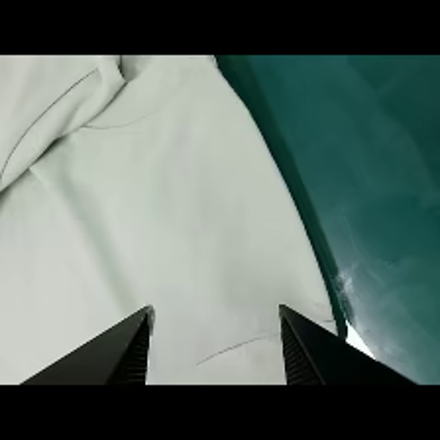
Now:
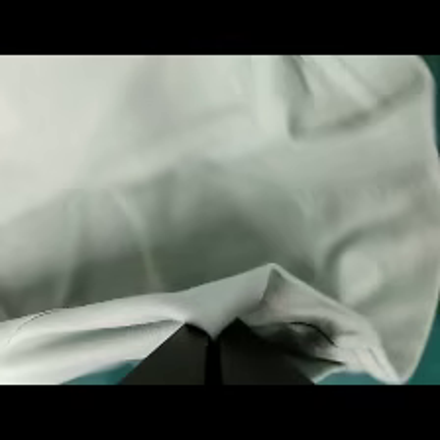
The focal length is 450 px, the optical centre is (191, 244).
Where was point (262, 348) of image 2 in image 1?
on the gripper
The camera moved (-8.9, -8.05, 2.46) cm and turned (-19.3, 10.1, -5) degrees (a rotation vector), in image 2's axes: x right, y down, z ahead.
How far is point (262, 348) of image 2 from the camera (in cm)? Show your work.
In image 1: it moves with the camera, so can't triangulate
Estimated depth ≈ 14.9 cm
